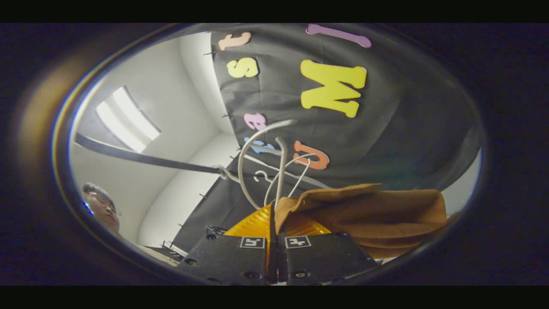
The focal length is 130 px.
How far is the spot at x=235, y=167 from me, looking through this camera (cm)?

The depth is 137.1 cm.

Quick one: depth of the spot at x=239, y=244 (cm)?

Its depth is about 6.4 cm.

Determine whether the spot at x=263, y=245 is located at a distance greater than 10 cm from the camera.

No

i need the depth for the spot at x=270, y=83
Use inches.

It's about 21.9 in away.

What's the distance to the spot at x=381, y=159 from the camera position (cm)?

Estimated at 59.9 cm.

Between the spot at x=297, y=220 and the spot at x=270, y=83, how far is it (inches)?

~28.0 in

